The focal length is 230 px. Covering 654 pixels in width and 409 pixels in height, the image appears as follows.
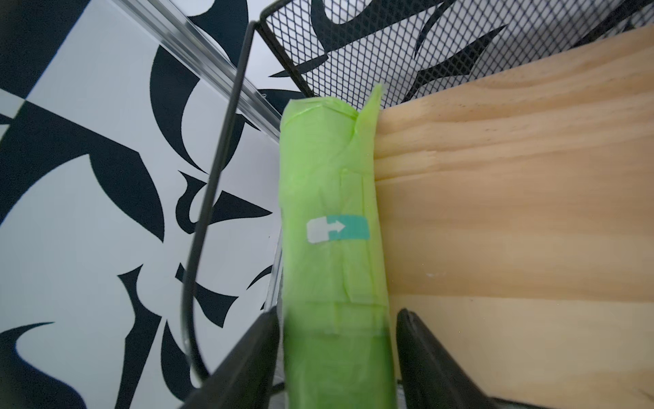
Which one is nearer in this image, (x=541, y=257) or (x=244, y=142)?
(x=541, y=257)

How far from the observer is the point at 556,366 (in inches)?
3.29

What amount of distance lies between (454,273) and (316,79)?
0.306 metres

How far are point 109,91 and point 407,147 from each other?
0.308 meters

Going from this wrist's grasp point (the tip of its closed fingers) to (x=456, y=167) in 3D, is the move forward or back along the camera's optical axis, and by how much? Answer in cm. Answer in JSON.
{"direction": "forward", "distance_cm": 2.7}

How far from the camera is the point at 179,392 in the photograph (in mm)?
294

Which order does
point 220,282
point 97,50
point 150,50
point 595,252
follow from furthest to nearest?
point 220,282, point 150,50, point 97,50, point 595,252

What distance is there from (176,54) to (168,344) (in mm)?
343

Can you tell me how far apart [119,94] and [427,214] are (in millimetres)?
329

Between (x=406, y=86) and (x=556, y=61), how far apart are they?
215 millimetres

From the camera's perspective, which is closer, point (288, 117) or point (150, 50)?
point (288, 117)

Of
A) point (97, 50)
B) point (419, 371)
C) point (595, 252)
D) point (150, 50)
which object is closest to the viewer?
point (419, 371)

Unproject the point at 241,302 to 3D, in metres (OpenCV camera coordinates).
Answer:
(-0.153, 0.165, 0.380)

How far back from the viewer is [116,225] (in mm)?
243

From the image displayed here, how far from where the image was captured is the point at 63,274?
0.209 metres

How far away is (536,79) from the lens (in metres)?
0.120

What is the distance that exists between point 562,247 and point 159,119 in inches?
14.79

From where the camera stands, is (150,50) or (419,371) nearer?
(419,371)

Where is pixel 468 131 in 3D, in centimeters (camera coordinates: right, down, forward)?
(7.5, -3.4, 12.6)

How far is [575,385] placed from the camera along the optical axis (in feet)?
0.263

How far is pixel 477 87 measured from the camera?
133mm

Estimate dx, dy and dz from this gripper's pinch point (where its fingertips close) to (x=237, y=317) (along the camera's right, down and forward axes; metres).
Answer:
(-0.157, 0.133, 0.277)

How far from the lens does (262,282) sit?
0.419 meters

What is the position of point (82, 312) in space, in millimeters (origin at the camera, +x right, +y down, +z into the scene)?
(-242, 104, 220)

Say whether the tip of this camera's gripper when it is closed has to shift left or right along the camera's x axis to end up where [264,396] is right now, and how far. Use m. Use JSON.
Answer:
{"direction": "left", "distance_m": 0.022}

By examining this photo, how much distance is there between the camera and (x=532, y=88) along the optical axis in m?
0.119

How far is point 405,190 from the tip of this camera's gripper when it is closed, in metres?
0.076
